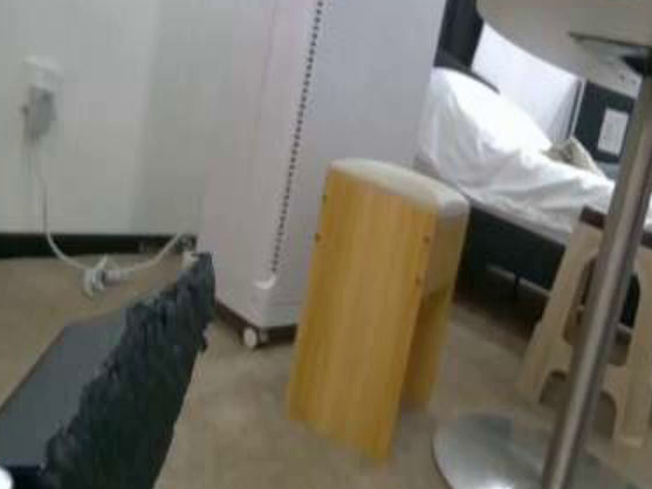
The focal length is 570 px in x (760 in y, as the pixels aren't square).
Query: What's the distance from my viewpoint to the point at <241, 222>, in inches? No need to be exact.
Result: 57in or so.
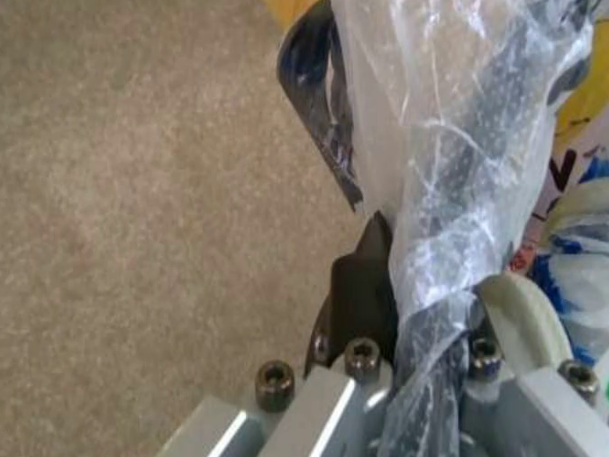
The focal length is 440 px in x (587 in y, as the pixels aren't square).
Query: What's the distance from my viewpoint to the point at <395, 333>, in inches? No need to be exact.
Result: 4in or so.
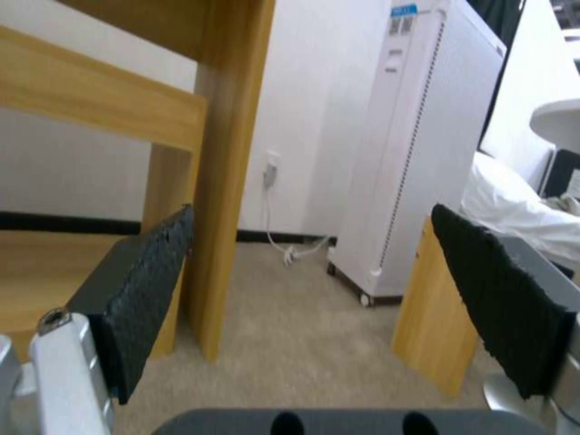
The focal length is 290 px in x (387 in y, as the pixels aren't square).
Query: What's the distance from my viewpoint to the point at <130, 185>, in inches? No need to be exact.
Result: 46in or so.
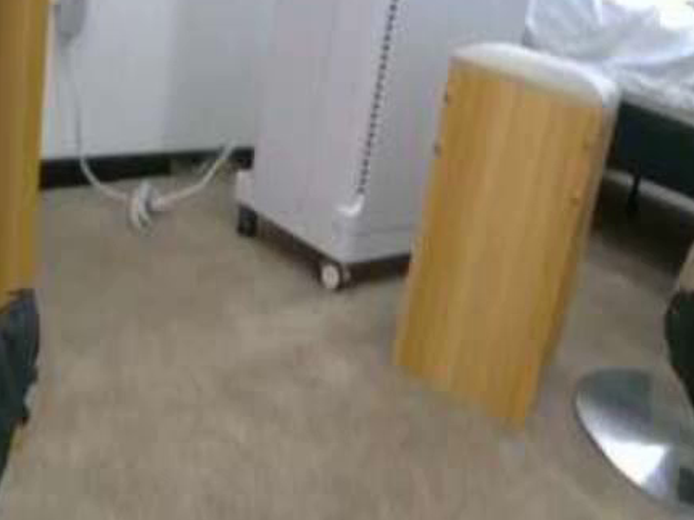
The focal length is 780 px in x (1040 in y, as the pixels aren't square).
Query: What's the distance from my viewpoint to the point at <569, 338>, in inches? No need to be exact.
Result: 66in or so.
